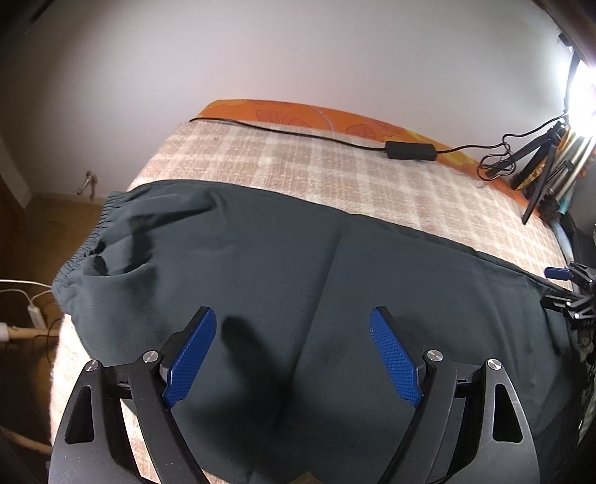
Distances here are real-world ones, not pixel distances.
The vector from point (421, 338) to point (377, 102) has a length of 31.2 centimetres.
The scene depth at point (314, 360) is 11.8 centimetres.
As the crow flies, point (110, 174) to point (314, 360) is 66.4 centimetres.
